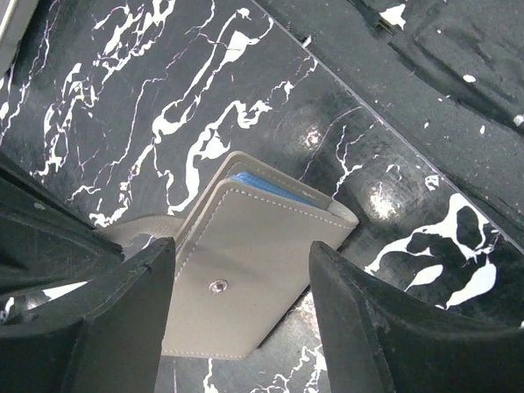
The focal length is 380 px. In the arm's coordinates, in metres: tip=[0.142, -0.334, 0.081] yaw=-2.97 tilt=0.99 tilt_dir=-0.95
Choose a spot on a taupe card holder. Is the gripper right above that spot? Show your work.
Taupe card holder: at (246, 233)
Where the gripper would land: (265, 242)
Gap right in the image: about -0.004 m
Gap up in the image: about 0.005 m
Image right, in the arm's axes = (cos(yaw), sin(yaw)) = (cos(-2.97), sin(-2.97)) = (-0.985, -0.171)
Image up, in the arm's axes = (-sin(yaw), cos(yaw)) = (0.171, -0.985)
Move = gap right * image right + gap up * image up = -0.004 * (-0.985, -0.171) + 0.005 * (0.171, -0.985) = (0.005, -0.004) m
Goal = tip + move = (0.142, -0.334) + (0.005, -0.004) = (0.147, -0.338) m
Length of the move = sqrt(0.005^2 + (-0.004)^2) = 0.006 m
Lined up (within 0.02 m)? 0.006 < 0.02, so yes
